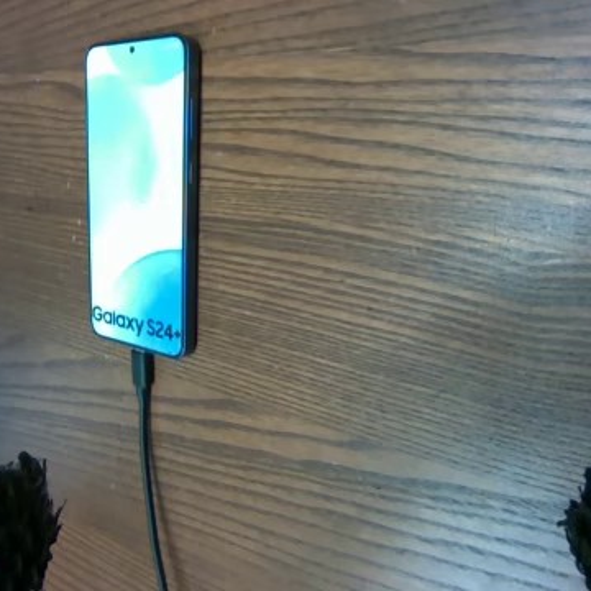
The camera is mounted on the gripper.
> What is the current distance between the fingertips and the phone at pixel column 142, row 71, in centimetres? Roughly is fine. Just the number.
23
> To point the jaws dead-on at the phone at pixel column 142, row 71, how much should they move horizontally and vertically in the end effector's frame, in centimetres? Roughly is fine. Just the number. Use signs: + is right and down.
(-9, -6)
